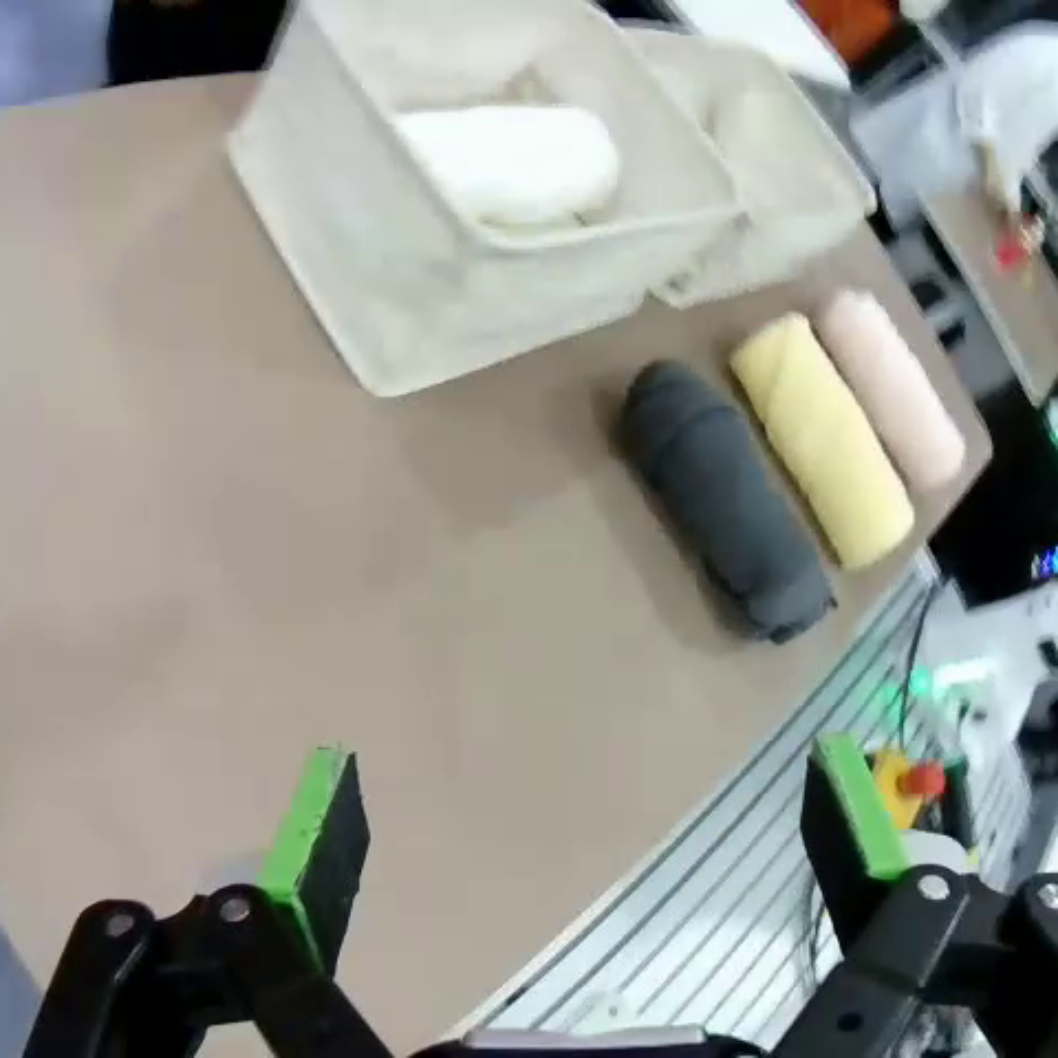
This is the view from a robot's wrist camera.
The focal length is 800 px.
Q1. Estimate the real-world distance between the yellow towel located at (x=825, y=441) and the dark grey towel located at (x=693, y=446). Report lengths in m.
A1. 0.175 metres

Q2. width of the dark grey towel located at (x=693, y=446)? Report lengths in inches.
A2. 2.8 inches

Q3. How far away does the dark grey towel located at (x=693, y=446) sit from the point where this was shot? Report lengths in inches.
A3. 20.6 inches

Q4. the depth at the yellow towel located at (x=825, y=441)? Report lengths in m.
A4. 0.638 metres

